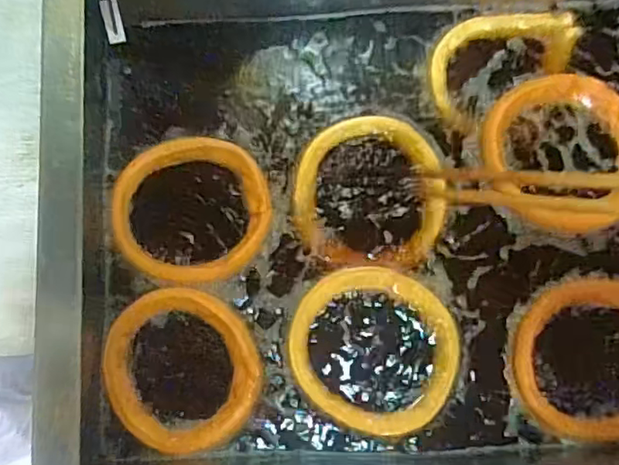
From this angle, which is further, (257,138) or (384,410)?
(257,138)

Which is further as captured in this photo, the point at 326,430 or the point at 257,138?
the point at 257,138

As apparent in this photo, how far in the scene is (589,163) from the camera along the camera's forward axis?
26.24 inches

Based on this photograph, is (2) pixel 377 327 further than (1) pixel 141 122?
No

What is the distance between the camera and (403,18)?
27.66 inches

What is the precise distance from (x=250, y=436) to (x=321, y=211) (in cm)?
24.2

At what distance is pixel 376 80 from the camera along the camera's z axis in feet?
2.208

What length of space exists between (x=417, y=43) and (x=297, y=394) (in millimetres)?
407

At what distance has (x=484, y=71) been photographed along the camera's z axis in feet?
2.249

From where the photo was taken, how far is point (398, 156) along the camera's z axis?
2.121 feet

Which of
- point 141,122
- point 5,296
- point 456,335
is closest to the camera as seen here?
point 5,296

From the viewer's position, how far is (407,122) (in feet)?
2.165

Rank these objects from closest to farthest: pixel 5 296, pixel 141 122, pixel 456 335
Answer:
1. pixel 5 296
2. pixel 456 335
3. pixel 141 122

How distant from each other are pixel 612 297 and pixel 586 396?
101mm

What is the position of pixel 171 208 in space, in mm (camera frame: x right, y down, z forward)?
(-148, -25, 615)

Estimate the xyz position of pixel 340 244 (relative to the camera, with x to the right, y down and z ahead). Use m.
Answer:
(0.031, 0.014, 0.618)

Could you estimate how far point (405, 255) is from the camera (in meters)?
0.619

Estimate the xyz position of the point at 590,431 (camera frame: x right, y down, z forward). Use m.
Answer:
(0.268, 0.193, 0.584)

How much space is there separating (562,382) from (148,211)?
452 mm

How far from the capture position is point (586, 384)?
600 millimetres

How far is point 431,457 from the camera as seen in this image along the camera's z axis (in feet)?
1.861

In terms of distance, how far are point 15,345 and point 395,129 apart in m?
0.450

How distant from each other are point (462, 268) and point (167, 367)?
317 millimetres
